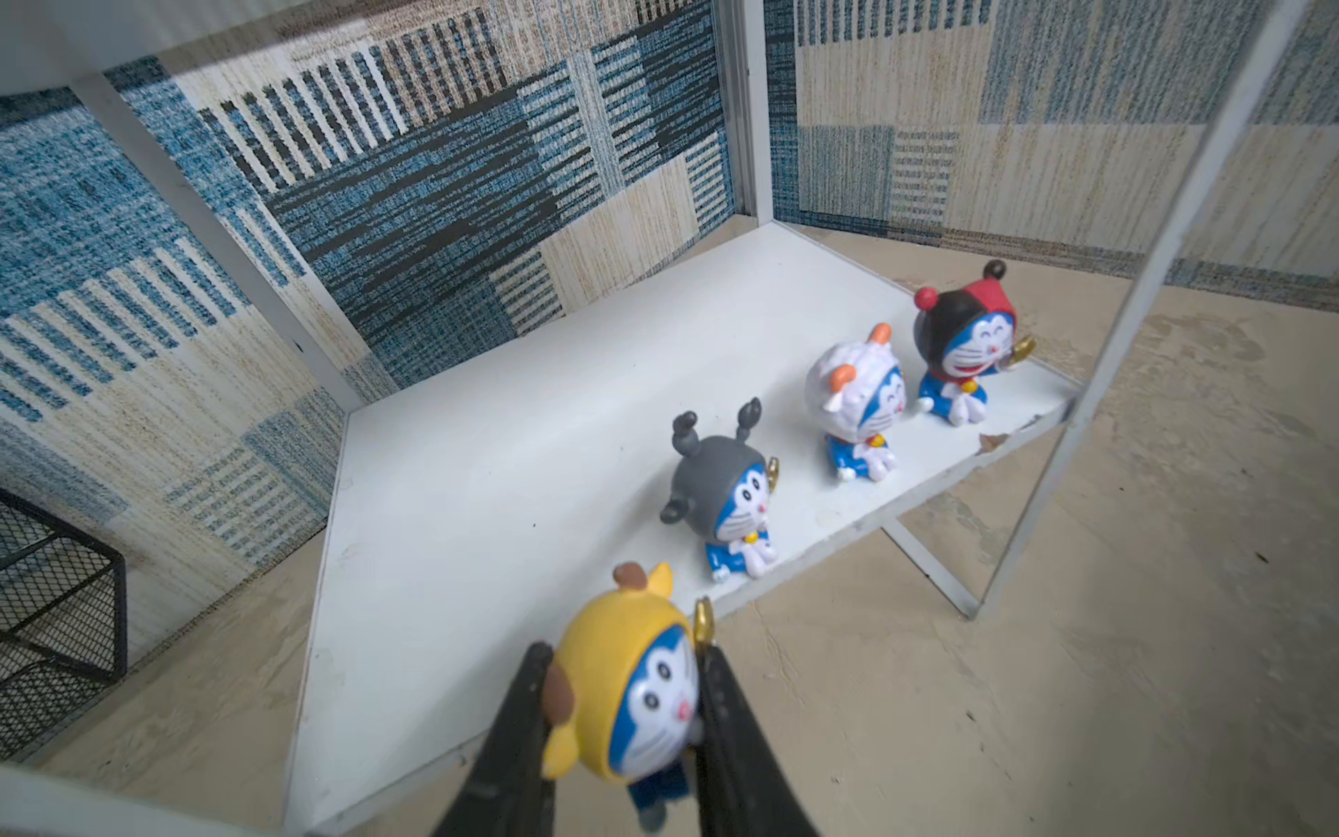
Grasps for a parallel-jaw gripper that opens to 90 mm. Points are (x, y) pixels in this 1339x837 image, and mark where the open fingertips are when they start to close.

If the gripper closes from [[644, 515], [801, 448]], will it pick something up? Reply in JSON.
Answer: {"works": true}

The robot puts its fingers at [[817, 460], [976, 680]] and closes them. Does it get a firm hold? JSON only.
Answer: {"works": false, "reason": "misses"}

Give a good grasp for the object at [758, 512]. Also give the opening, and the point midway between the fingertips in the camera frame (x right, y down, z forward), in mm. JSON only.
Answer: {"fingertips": [[660, 437], [828, 589]], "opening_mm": 72, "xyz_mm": [26, 27, 142]}

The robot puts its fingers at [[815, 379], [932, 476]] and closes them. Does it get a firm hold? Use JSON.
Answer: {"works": true}

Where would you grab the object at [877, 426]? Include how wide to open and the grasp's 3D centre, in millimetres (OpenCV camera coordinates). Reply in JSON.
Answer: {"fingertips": [[798, 454], [916, 412]], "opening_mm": 43, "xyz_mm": [73, 9, 159]}

